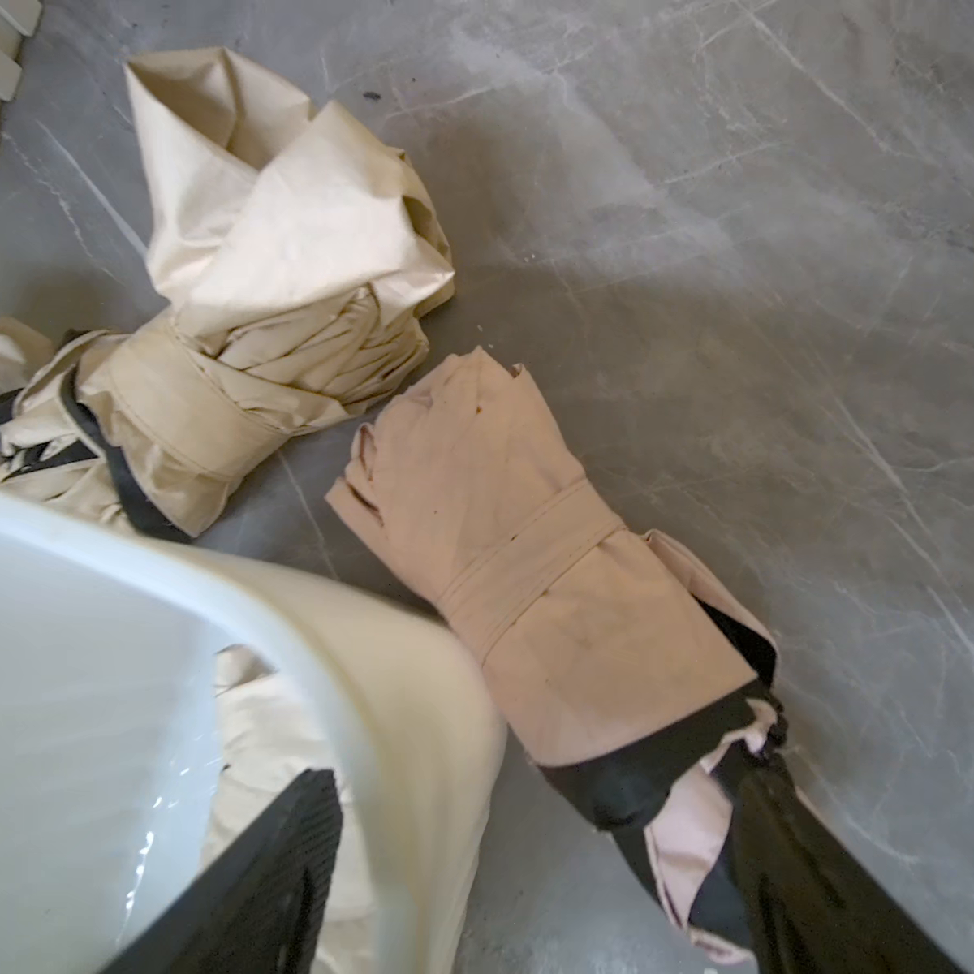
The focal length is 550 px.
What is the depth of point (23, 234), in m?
0.29
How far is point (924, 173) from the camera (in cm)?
21.7
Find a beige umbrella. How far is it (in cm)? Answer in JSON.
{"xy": [614, 640], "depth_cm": 15.1}
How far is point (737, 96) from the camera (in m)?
0.23
